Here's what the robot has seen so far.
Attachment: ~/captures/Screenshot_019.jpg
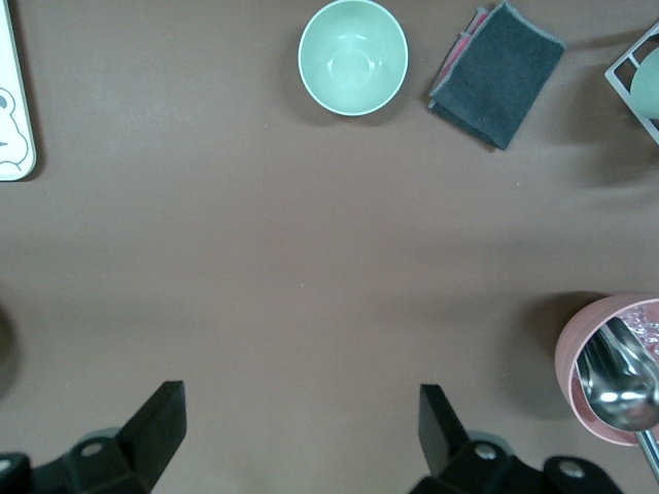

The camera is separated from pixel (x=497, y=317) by 0.546 metres.
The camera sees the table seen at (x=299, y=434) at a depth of 0.581 metres.
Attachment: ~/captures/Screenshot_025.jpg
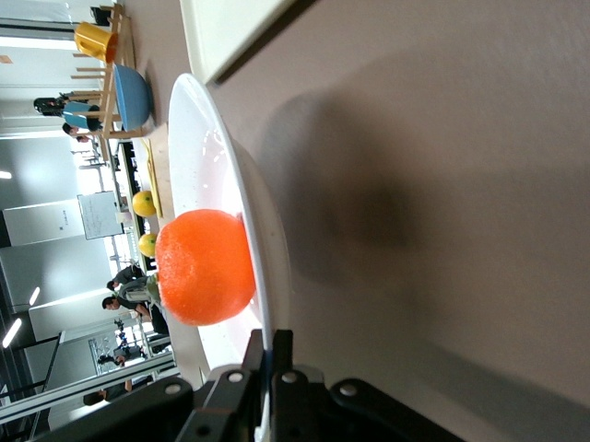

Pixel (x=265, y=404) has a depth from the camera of 0.140 metres.
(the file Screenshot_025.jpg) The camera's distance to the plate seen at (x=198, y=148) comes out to 0.257 metres.
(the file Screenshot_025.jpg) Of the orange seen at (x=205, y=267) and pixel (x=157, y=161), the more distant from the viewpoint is pixel (x=157, y=161).
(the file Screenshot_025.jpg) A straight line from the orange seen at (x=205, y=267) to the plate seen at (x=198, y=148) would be 0.108 metres long.
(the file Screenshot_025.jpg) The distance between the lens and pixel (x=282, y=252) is 0.157 metres.
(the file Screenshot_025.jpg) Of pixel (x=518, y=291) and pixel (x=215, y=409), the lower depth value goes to pixel (x=215, y=409).
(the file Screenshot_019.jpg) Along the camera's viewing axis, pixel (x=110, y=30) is 0.460 metres out.
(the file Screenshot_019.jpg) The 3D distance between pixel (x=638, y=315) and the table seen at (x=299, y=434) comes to 0.488 metres.
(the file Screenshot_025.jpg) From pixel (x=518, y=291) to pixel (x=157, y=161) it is 0.703 metres.
